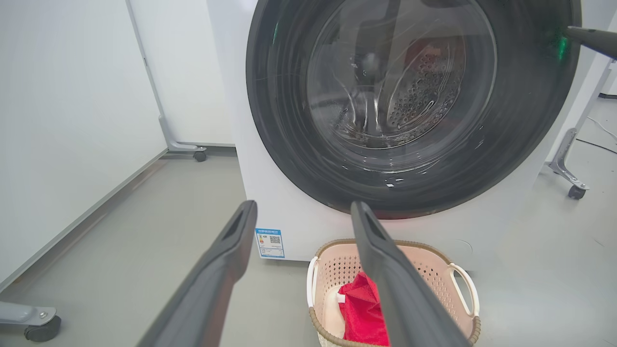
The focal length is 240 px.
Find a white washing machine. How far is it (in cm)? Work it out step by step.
Pixel: (397, 95)
Edges: (234, 133), (556, 133)
Span in the image = 556 - 234 = 322 px
Physical span ≈ 53.4 cm
Depth = focal length · physical span / span in the image = 240 · 53.4 / 322 = 39.8 cm
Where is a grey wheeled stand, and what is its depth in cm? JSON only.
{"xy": [557, 164], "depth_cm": 91.1}
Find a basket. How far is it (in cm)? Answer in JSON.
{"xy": [335, 266], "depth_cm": 51.2}
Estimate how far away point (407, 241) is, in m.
0.49
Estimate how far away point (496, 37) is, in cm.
31.1
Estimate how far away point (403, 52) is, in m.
0.37
